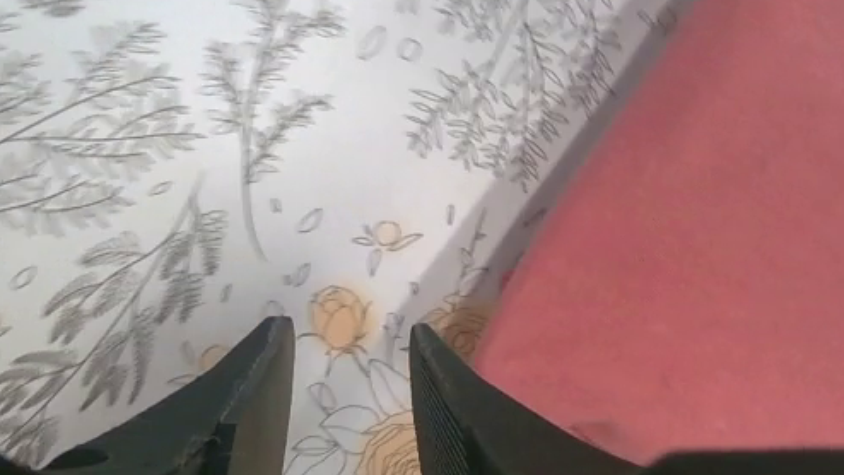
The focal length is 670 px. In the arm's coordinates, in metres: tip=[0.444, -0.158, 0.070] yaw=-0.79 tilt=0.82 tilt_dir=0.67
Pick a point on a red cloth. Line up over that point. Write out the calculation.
Red cloth: pixel (709, 294)
Going straight down, the gripper lands at: (327, 302)
Gap right in the image ≈ 0.108 m
Gap up in the image ≈ 0.004 m
Image right, in the arm's axes = (cos(yaw), sin(yaw)) = (cos(-0.79), sin(-0.79)) = (0.704, -0.710)
Image up, in the arm's axes = (-sin(yaw), cos(yaw)) = (0.710, 0.704)
Move = gap right * image right + gap up * image up = 0.108 * (0.704, -0.710) + 0.004 * (0.710, 0.704) = (0.079, -0.074) m
Target = tip + move = (0.444, -0.158) + (0.079, -0.074) = (0.523, -0.232) m
Length of the move = sqrt(0.079^2 + (-0.074)^2) = 0.108 m
Lined up before the move (within 0.02 m)? 0.108 >= 0.02, so no
